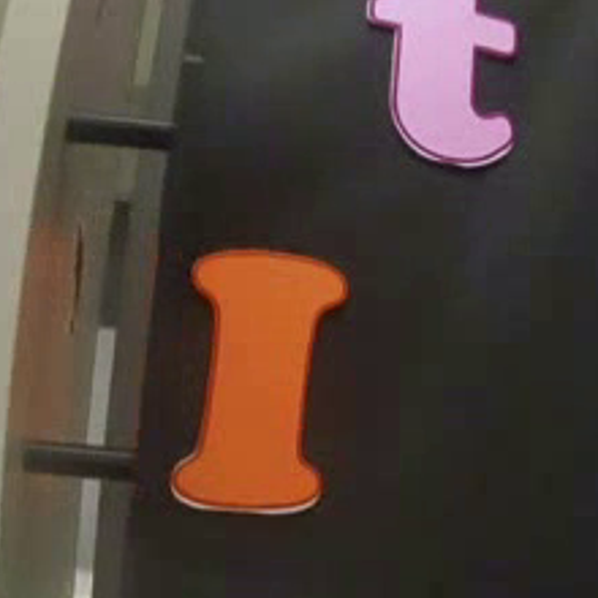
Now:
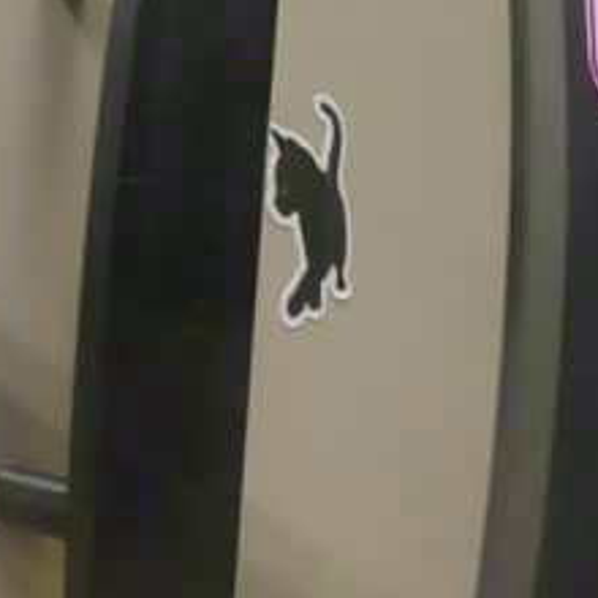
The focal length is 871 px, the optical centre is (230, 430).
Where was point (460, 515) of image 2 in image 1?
hidden
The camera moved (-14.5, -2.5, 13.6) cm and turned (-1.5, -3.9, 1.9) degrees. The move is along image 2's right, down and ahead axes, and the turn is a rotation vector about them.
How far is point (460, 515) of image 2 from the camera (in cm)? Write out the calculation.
In image 1: hidden, so can't triangulate
Depth by eye ≈ 31.1 cm
